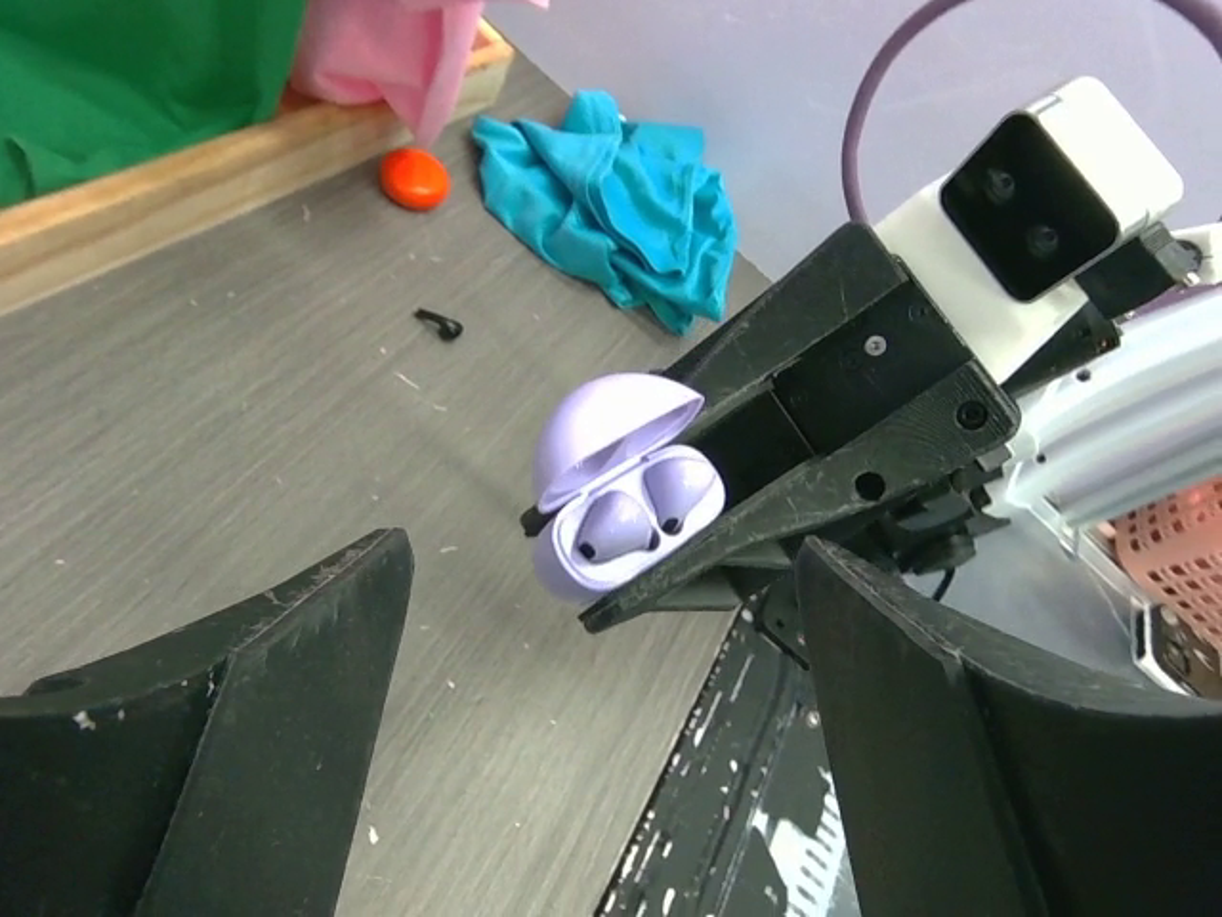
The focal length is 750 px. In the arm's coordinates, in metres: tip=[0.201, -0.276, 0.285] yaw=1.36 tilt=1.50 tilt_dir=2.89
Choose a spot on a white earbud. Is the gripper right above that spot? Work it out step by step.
White earbud: at (676, 482)
Going straight down, the gripper lands at: (590, 555)
Error right in the picture ≈ 0.016 m
Error up in the picture ≈ 0.019 m
Picture right, in the arm's axes = (cos(yaw), sin(yaw)) = (cos(1.36), sin(1.36)) = (0.209, 0.978)
Picture up, in the arm's axes = (-sin(yaw), cos(yaw)) = (-0.978, 0.209)
Move = error right × picture right + error up × picture up = 0.016 × (0.209, 0.978) + 0.019 × (-0.978, 0.209) = (-0.015, 0.020) m
Target = tip + move = (0.201, -0.276) + (-0.015, 0.020) = (0.186, -0.256) m
Distance to move = √((-0.015)² + 0.020²) = 0.025 m
Lined up (within 0.02 m)? 0.025 ≥ 0.02, so no
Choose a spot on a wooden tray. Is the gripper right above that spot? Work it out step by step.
Wooden tray: at (65, 237)
Going straight down, the gripper lands at: (590, 555)
Error right in the picture ≈ -0.188 m
Error up in the picture ≈ 0.224 m
Picture right, in the arm's axes = (cos(yaw), sin(yaw)) = (cos(1.36), sin(1.36)) = (0.209, 0.978)
Picture up, in the arm's axes = (-sin(yaw), cos(yaw)) = (-0.978, 0.209)
Move = error right × picture right + error up × picture up = -0.188 × (0.209, 0.978) + 0.224 × (-0.978, 0.209) = (-0.258, -0.137) m
Target = tip + move = (0.201, -0.276) + (-0.258, -0.137) = (-0.057, -0.413) m
Distance to move = √((-0.258)² + (-0.137)²) = 0.292 m
Lined up (within 0.02 m)? 0.292 ≥ 0.02, so no
